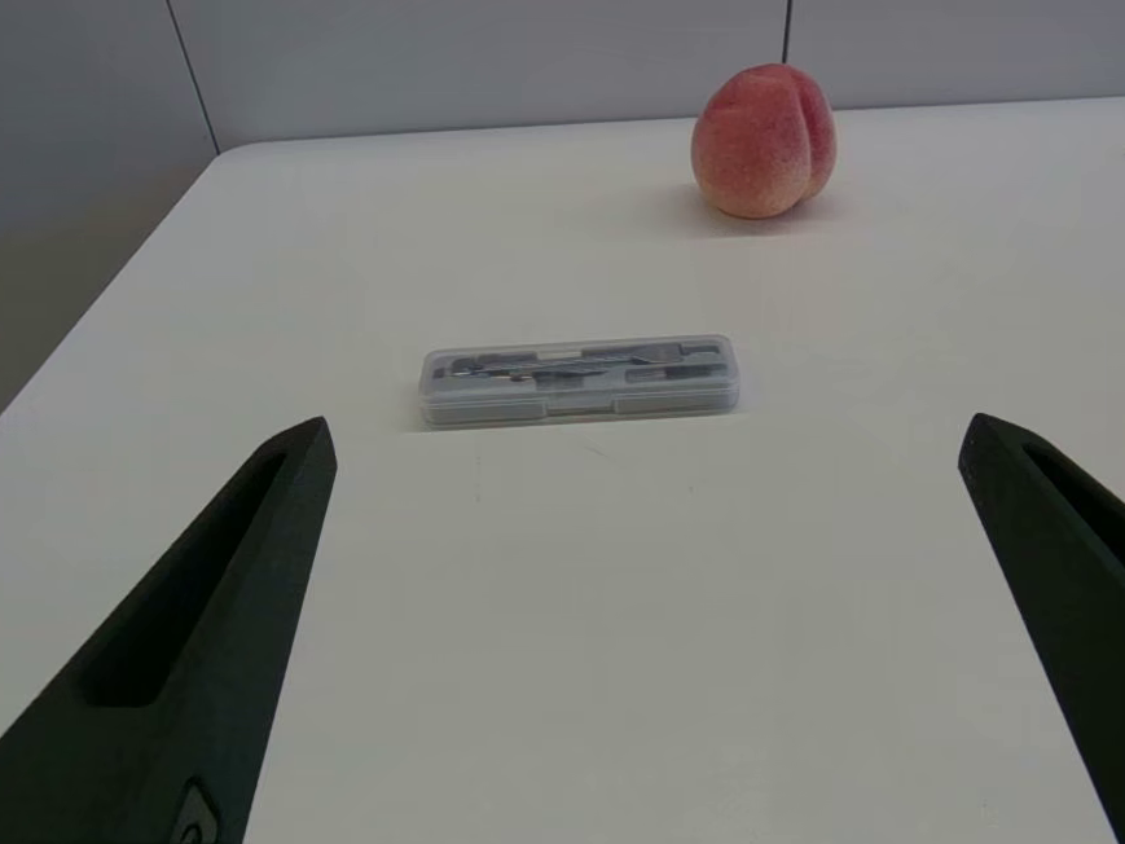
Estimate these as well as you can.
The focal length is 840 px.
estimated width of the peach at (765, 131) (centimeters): 7
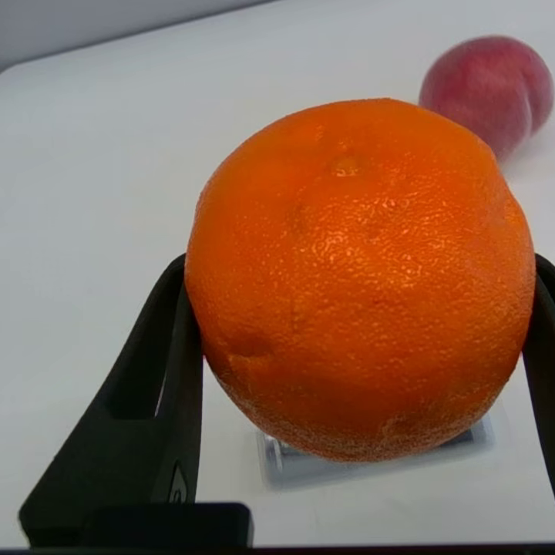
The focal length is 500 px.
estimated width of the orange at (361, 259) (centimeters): 6
